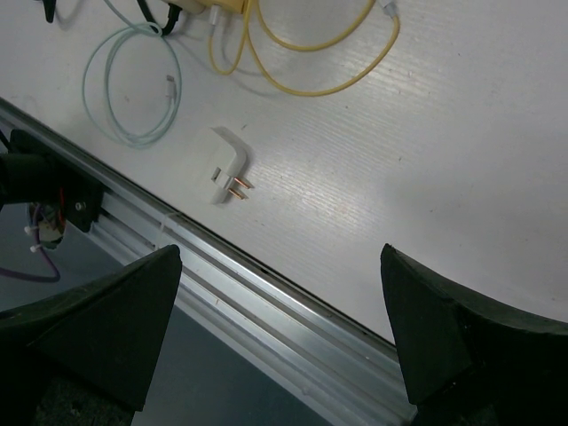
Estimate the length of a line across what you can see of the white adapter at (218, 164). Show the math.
Real span: about 6.9 cm
Edges: (214, 128), (224, 201)
Span in pixels = sqrt((224 - 214)^2 + (201 - 128)^2) = 74 px
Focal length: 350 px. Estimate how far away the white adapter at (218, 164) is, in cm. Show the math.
Distance = focal length * real span / span in pixels = 350 * 6.9 / 74 = 32.6 cm
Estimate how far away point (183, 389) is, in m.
0.397
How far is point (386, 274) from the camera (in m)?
0.140
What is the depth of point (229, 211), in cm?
34.4
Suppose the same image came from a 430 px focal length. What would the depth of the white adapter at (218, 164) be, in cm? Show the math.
Distance = focal length * real span / span in pixels = 430 * 6.9 / 74 = 40.1 cm
